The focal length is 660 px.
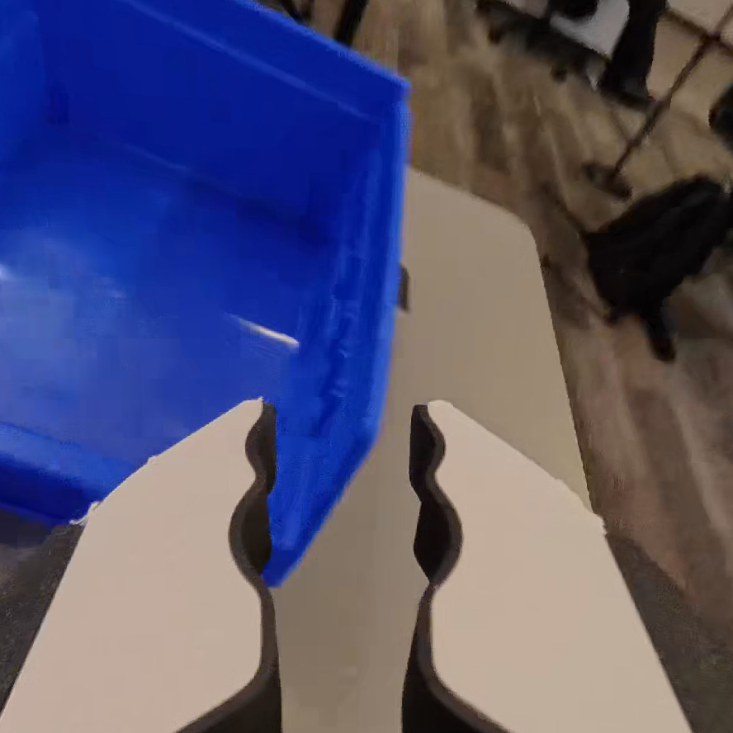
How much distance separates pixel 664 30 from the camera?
4.524m

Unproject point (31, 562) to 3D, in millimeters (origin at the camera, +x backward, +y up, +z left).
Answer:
(-82, -26, 44)

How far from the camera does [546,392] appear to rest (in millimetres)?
439

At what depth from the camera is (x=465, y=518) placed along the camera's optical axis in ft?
0.306

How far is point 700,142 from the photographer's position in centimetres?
431.2

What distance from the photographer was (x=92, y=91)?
41.0cm

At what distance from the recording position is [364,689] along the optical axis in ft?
0.795

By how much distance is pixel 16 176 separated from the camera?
368 millimetres

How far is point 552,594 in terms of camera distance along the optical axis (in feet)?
0.264

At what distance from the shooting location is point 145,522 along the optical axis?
90 millimetres
